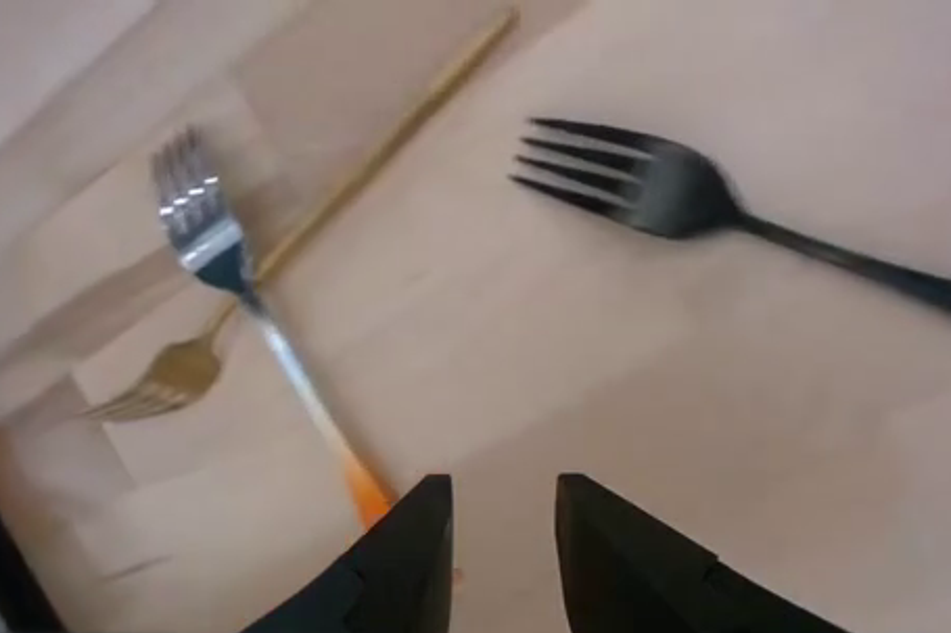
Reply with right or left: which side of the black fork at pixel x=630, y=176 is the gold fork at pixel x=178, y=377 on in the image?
Left
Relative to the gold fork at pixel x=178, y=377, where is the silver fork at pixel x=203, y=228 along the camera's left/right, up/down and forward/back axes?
0.013 meters to the right, 0.048 meters up, 0.013 meters back
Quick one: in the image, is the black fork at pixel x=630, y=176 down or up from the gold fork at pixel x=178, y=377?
Up
